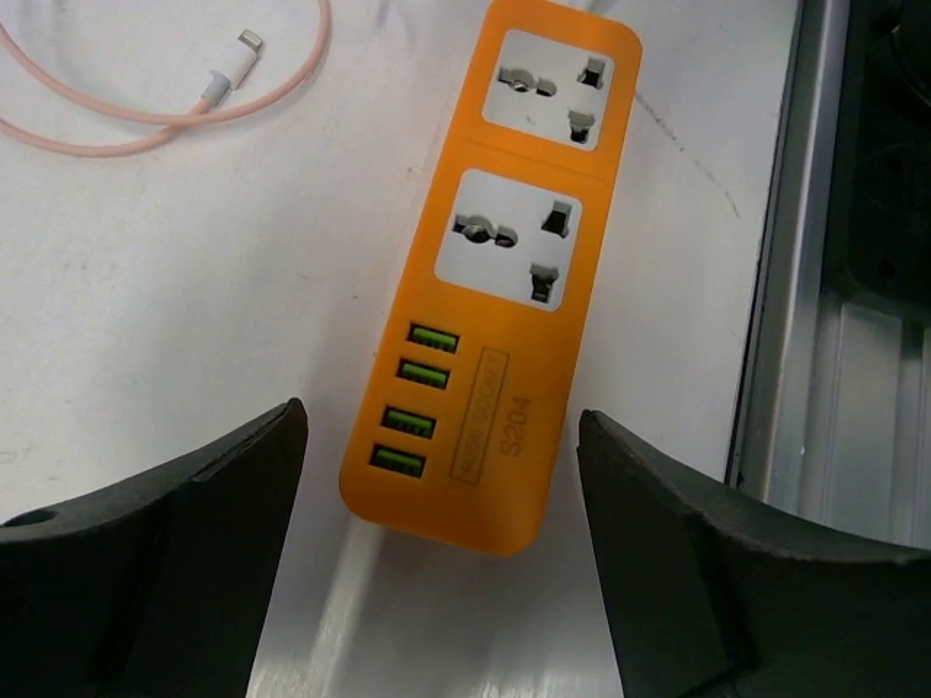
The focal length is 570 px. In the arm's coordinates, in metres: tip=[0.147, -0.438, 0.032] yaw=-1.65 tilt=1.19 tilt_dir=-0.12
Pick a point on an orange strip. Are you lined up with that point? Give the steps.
Orange strip: at (495, 291)
Spot straight below the gripper: (440, 420)
Gap right in the picture ≈ 0.013 m
Gap up in the picture ≈ 0.031 m
Picture right, in the arm's axes = (cos(yaw), sin(yaw)) = (cos(-1.65), sin(-1.65)) = (-0.079, -0.997)
Picture up, in the arm's axes = (-sin(yaw), cos(yaw)) = (0.997, -0.079)
Move = gap right · picture right + gap up · picture up = 0.013 · (-0.079, -0.997) + 0.031 · (0.997, -0.079) = (0.030, -0.015) m
Target = tip + move = (0.147, -0.438) + (0.030, -0.015) = (0.177, -0.453) m
Length of the move = √(0.030² + (-0.015)²) = 0.034 m
Lined up (within 0.02 m)? 0.034 ≥ 0.02, so no
